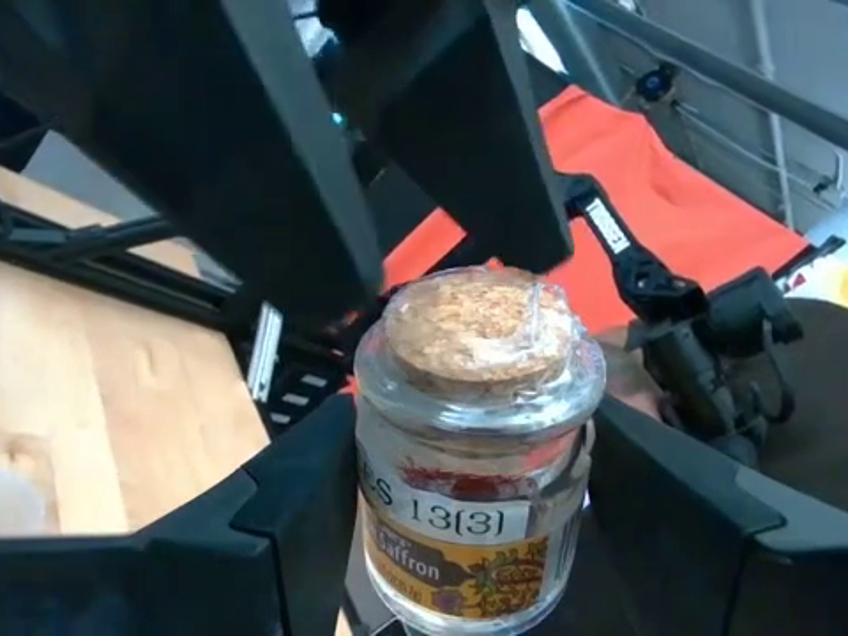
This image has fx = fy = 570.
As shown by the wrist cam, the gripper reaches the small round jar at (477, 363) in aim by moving up.
